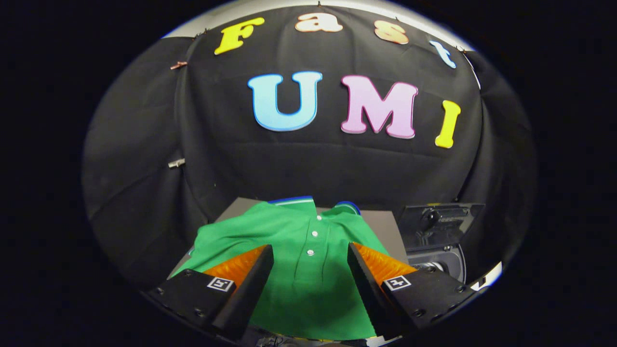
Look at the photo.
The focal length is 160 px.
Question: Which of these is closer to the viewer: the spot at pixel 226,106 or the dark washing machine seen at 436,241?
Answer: The dark washing machine seen at 436,241

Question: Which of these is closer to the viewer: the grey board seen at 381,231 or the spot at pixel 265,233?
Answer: The spot at pixel 265,233

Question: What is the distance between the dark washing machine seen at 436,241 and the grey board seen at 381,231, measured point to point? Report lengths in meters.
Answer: ~0.318 meters

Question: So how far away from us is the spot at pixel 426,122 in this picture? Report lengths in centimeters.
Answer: ~59.5 centimeters

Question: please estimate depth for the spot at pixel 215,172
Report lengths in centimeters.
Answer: ~80.7 centimeters

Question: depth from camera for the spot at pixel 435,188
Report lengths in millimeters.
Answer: ~761 millimeters

